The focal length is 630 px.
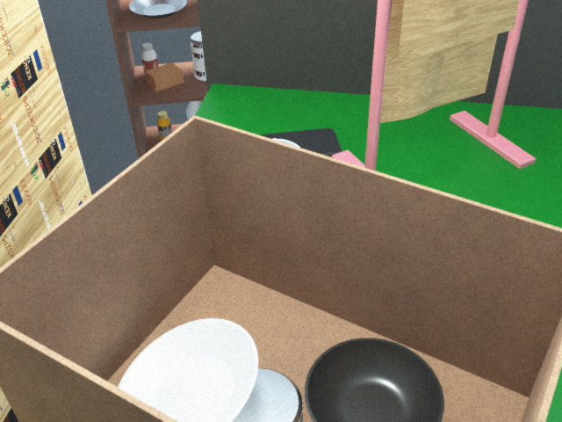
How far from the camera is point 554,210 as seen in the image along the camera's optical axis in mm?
867

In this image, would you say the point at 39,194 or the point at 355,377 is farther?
the point at 39,194

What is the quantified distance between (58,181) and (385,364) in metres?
0.874

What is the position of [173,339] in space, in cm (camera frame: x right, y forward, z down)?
(-11.5, 66.6, 13.7)

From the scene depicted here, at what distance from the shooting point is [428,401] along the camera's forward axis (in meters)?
0.618

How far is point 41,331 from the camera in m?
0.552

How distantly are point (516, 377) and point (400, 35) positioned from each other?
0.416 meters

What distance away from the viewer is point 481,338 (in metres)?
0.626

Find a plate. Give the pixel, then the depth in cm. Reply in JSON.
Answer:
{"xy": [196, 372], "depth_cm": 63.9}

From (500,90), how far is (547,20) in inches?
6.07

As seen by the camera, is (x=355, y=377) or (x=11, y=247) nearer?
(x=355, y=377)

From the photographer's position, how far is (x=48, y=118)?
1.224 metres

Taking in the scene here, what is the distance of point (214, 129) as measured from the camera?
0.651 meters

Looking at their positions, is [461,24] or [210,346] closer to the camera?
[210,346]

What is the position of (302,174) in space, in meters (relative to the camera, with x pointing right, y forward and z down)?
(0.021, 0.623, -0.036)

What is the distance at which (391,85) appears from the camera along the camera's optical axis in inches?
33.35

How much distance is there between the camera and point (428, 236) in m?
0.586

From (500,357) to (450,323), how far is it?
0.059 m
